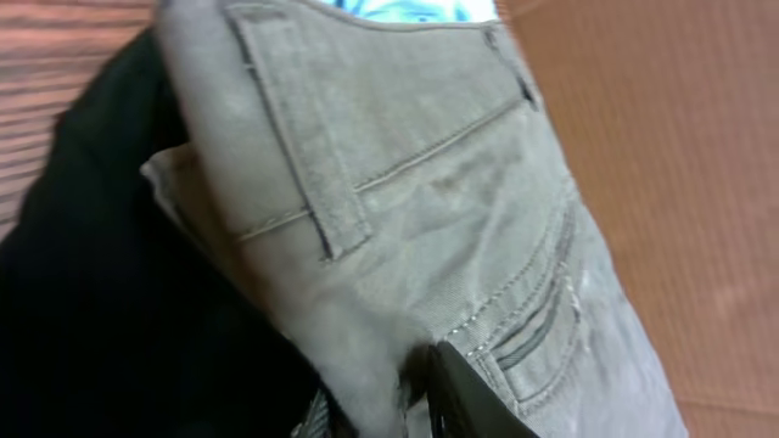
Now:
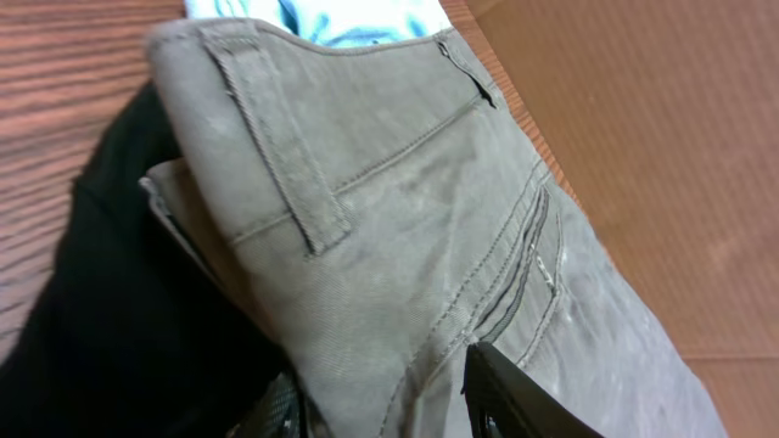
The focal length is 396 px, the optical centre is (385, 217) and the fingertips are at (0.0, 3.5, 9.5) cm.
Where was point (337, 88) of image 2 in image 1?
[375, 67]
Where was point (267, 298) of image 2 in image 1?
[278, 304]
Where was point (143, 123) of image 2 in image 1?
[147, 67]
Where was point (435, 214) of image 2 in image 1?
[470, 216]
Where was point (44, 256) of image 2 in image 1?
[9, 203]
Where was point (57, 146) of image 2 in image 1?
[42, 74]
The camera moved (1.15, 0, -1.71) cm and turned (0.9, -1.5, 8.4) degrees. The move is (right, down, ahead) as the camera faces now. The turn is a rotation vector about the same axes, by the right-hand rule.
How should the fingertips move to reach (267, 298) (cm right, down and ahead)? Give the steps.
Same point in image 1: (278, 304)
Lens distortion: small
Corrected for the turn = (278, 304) rotated by (-0.9, 1.5, -8.4) degrees = (303, 324)
Shift in x = 303 - 267 = 36 px
Pixels from centre = 303 - 385 = -82 px
Depth = (focal length * move right - pixels from centre * move ahead) / shift = (396 * 1.15 - (-82) * (-1.71)) / 36 = (455.4 - 140.22) / 36 = 315.18 / 36 = 8.8 cm
Right of the camera = (x - centre x) * depth / focal length = (267 - 385) * 8.8 / 396 = -2.6 cm
Down from the camera = (y - centre y) * depth / focal length = (298 - 217) * 8.8 / 396 = 1.8 cm
From the fingertips = (right, down, depth) - fingertips = (-2.6, 1.8, 8.8) - (0.0, 3.5, 9.5) = (-2.6, -1.7, -0.7) cm
Between the fingers? no
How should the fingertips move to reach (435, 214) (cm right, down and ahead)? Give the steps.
Same point in image 1: (470, 216)
Lens distortion: small
Corrected for the turn = (470, 216) rotated by (-0.9, 1.5, -8.4) degrees = (480, 209)
Shift in x = 480 - 435 = 45 px
Pixels from centre = 480 - 385 = 95 px
Depth = (focal length * move right - pixels from centre * move ahead) / shift = (396 * 1.15 - 95 * (-1.71)) / 45 = (455.4 - (-162.45)) / 45 = 617.85 / 45 = 13.7 cm
Right of the camera = (x - centre x) * depth / focal length = (435 - 385) * 13.7 / 396 = 1.7 cm
Down from the camera = (y - centre y) * depth / focal length = (214 - 217) * 13.7 / 396 = -0.1 cm
From the fingertips = (right, down, depth) - fingertips = (1.7, -0.1, 13.7) - (0.0, 3.5, 9.5) = (1.7, -3.6, 4.2) cm
Between the fingers? no
